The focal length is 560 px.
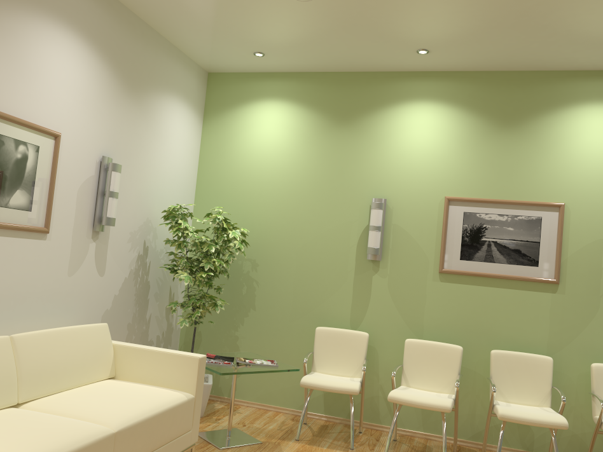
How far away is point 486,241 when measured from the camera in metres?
5.04

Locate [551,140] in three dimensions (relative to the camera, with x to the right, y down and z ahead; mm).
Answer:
(2181, -750, 4968)

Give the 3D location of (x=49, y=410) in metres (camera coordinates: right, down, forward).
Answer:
(-1.39, 1.03, 3.10)

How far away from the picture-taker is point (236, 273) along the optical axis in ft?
18.6

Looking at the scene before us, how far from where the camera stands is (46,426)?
278 cm

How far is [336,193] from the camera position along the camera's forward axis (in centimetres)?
545

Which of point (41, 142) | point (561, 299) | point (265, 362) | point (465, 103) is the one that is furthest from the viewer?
point (465, 103)

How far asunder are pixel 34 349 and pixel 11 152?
1.22 m

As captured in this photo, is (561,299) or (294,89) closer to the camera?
(561,299)

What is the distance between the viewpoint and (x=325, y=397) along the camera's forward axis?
531cm

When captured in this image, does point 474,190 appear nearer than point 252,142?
Yes

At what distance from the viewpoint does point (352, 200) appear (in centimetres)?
541

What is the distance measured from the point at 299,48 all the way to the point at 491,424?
12.1 feet

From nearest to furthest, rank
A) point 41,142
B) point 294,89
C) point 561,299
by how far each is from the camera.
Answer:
point 41,142 → point 561,299 → point 294,89

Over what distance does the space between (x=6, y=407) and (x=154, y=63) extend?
10.1 feet

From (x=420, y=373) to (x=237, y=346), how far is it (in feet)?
5.95

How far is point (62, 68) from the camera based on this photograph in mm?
3853

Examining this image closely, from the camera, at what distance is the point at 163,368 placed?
3918 millimetres

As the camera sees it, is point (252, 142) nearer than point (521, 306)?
No

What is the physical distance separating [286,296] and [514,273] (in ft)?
6.87

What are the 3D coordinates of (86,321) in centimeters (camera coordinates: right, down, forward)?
(-165, 73, 430)

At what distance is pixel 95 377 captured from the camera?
12.4ft

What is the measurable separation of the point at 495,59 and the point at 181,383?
12.1 feet
